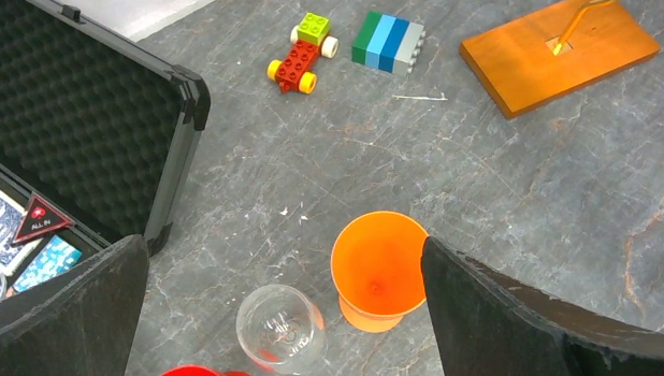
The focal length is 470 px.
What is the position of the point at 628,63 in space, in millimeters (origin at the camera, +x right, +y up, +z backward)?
(367, 155, -609)

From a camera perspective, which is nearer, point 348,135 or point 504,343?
point 504,343

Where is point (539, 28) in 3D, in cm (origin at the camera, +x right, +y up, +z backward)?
(26.8, 20.8, -62.8)

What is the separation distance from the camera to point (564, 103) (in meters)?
0.607

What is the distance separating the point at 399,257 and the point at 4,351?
14.63 inches

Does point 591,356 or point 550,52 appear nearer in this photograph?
point 591,356

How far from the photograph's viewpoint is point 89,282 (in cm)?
10.0

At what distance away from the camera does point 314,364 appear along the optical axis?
19.33 inches

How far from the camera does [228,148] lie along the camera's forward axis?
23.31 inches

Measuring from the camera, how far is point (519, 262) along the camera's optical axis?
530mm

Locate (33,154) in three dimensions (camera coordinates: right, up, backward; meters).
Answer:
(-0.359, 0.041, -0.527)

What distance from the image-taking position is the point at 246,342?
333mm

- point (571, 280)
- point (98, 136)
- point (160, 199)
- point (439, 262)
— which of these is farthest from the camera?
point (571, 280)

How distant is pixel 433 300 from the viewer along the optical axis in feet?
0.458

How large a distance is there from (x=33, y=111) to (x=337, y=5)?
429 mm

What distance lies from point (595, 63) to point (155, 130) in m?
0.536

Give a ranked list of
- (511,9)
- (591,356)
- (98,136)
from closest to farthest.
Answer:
(591,356)
(98,136)
(511,9)

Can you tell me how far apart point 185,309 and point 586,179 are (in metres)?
0.489

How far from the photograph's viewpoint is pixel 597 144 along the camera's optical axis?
58.4 cm

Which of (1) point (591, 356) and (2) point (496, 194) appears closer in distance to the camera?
(1) point (591, 356)

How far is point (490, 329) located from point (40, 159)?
574 mm

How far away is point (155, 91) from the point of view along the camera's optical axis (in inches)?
17.17

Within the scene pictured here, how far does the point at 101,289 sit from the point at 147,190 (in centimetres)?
39.6
